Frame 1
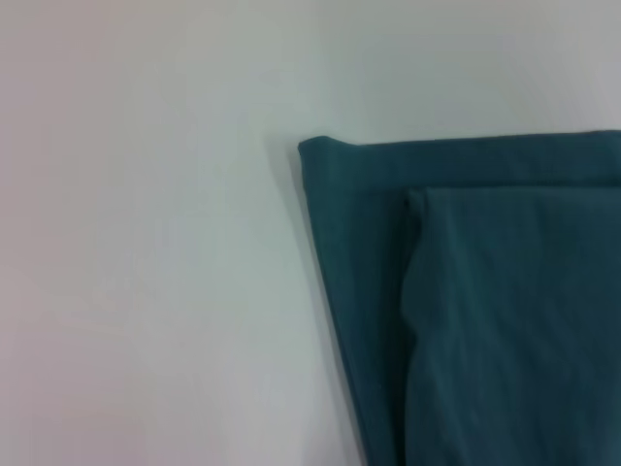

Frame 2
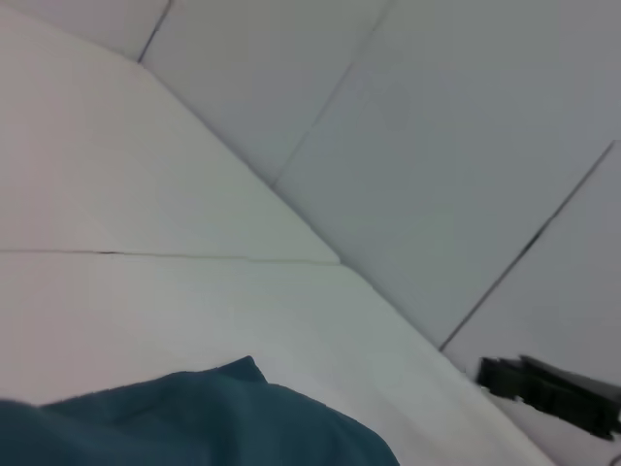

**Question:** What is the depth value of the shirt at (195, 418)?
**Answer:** 14.2in

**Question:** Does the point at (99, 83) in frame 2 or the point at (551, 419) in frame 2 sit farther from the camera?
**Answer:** the point at (99, 83) in frame 2

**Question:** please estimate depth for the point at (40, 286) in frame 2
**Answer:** 16.2in

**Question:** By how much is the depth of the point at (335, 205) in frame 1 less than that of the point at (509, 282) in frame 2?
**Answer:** 21.5in

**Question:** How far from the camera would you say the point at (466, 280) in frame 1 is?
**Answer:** 8.7in

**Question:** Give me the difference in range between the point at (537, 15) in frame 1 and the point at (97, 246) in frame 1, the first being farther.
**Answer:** 4.3in

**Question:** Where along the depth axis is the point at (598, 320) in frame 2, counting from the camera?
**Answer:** 28.3in

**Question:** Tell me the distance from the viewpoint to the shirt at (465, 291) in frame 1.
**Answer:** 8.6in

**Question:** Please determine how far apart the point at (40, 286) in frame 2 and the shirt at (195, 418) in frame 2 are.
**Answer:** 5.8in

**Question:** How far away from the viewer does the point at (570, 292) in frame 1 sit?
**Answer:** 9.2in

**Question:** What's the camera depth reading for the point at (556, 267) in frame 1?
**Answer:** 9.3in

